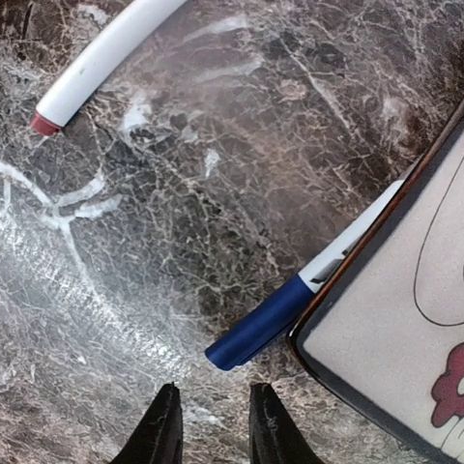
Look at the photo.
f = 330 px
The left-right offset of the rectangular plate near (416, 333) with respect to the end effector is 3 inches right.
